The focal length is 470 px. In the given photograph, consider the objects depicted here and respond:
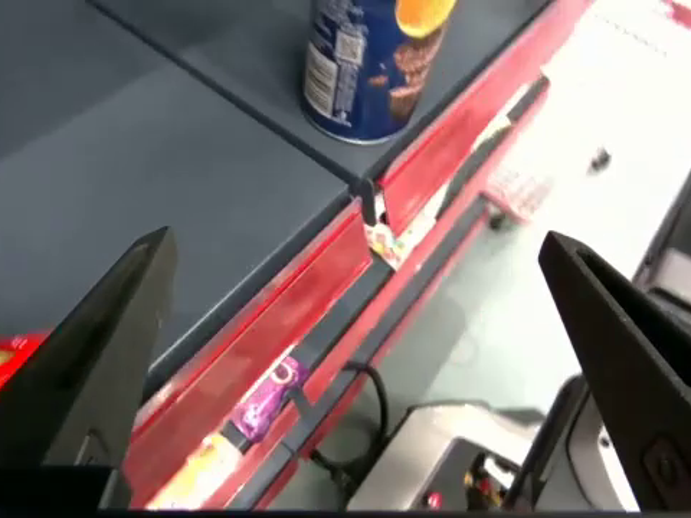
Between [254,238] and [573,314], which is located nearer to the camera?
[573,314]

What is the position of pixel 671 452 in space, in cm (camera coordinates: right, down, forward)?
(5.5, 3.3, 8.2)

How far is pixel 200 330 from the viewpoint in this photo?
196 mm

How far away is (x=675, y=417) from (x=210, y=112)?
251mm

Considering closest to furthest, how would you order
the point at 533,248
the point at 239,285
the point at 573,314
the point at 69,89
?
the point at 573,314 < the point at 239,285 < the point at 69,89 < the point at 533,248

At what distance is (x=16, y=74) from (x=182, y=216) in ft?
0.454

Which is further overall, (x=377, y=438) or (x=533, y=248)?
(x=533, y=248)

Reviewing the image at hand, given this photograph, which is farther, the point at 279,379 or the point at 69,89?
the point at 279,379

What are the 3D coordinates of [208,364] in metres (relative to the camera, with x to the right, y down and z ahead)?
(-0.057, 0.044, 0.193)

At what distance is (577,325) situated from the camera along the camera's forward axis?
0.111 meters

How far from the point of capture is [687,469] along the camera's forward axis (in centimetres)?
7.8

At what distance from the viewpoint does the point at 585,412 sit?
37.7 centimetres

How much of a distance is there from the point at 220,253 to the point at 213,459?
40.8cm

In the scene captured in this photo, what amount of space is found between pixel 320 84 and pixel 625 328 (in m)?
0.195

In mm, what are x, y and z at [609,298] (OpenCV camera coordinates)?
(54, 8, 100)

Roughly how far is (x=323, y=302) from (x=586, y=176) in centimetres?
171.3

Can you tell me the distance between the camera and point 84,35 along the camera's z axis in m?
0.283

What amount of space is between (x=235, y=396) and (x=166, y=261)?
11.4cm

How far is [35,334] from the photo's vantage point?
0.184 m

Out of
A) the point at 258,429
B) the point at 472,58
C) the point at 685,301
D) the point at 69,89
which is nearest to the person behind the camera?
the point at 69,89

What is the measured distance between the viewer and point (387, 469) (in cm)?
90.2

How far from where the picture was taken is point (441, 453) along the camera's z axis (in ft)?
3.060

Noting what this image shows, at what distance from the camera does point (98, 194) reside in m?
0.225
